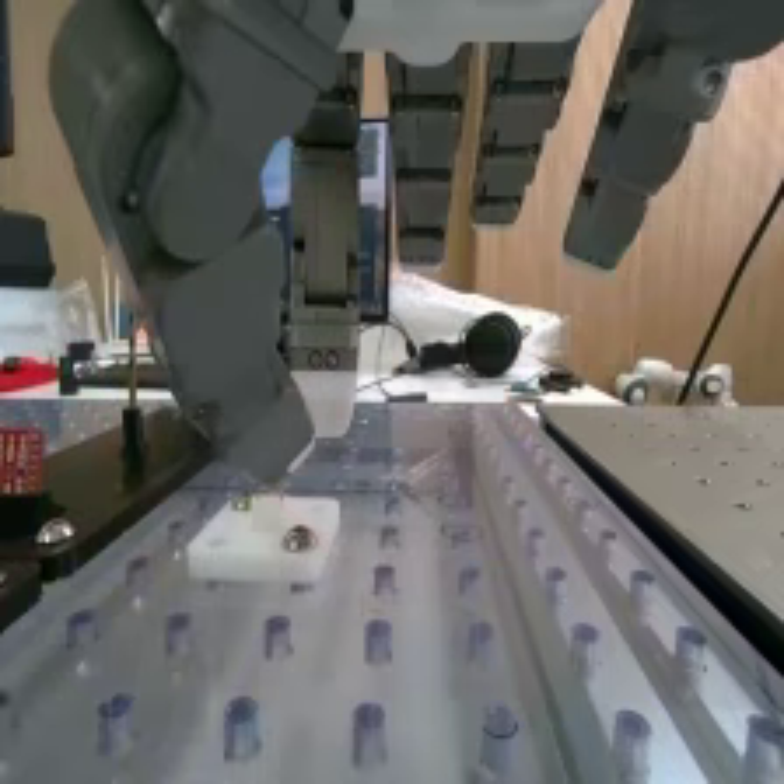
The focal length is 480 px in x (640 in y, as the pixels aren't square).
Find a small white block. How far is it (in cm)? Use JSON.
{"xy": [229, 547], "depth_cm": 13.7}
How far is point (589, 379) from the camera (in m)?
2.50
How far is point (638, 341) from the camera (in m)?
2.56
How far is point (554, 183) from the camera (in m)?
2.41
